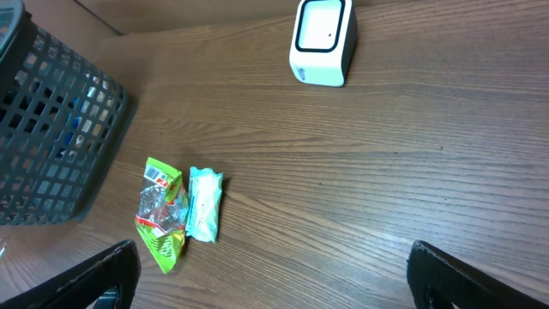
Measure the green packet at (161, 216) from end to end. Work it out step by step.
Physical size ≈ 17.5 cm
Opposite edges: (156, 261), (168, 165)
Apparent size = √((168 - 156)² + (261 - 165)²) = 97 px
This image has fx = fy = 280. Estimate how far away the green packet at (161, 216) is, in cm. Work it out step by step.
Depth = focal length · physical size / apparent size = 280 · 17.5 / 97 = 50.5 cm
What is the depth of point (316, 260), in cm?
39.2
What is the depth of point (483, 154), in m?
0.34
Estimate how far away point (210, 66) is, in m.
0.63
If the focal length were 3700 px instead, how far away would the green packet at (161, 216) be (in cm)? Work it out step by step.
Depth = focal length · physical size / apparent size = 3700 · 17.5 / 97 = 667.5 cm
